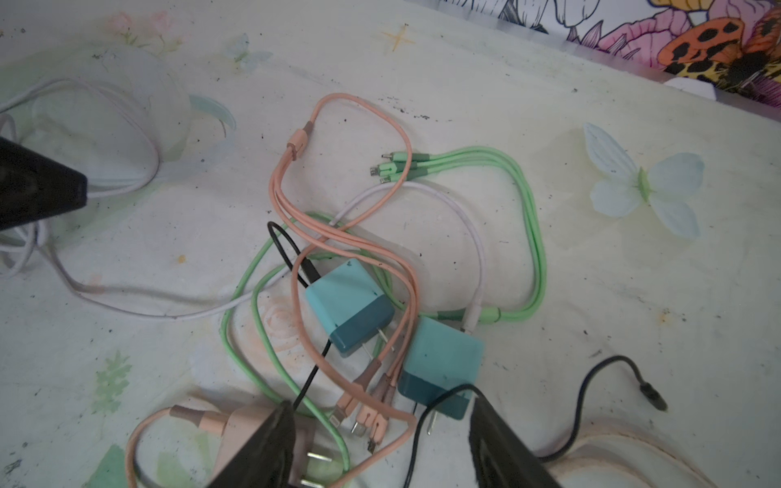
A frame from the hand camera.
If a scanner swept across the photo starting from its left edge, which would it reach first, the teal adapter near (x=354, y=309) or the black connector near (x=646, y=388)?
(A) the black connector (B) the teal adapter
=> B
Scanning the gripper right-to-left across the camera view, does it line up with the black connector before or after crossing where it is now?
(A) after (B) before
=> B
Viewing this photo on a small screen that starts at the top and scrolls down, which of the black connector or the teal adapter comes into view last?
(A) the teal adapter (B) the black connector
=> B
